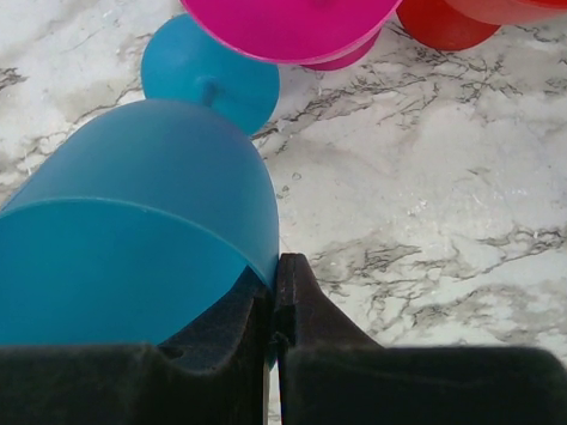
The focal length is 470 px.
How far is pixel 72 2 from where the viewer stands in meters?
0.320

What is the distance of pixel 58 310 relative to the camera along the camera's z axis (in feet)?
0.497

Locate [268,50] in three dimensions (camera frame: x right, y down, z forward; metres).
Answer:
(-0.005, -0.053, 0.155)

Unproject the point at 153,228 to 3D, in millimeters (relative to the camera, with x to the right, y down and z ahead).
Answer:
(-49, 6, 180)

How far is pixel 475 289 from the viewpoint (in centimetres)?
33.2

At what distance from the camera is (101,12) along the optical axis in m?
0.319

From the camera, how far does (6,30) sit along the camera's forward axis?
1.088 feet

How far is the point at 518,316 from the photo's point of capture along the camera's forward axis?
1.092 feet

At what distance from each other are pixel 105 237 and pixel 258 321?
98 millimetres

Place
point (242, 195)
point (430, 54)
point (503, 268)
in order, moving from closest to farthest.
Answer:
point (242, 195), point (430, 54), point (503, 268)

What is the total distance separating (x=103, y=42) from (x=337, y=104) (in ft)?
0.547

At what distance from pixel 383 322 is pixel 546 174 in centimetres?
15.3

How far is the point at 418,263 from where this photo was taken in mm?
334

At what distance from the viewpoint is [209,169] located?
0.129 metres

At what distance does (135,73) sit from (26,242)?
212 millimetres

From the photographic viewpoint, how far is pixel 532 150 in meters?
0.302

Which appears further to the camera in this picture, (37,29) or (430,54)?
(37,29)

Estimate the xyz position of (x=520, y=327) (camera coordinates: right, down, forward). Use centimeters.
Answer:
(17.2, 8.3, 33.5)

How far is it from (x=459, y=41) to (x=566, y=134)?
0.093 meters

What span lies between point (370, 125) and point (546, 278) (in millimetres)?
164

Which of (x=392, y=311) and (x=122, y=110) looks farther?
(x=392, y=311)

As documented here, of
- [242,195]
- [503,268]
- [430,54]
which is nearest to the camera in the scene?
[242,195]

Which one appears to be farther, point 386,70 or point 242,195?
point 386,70
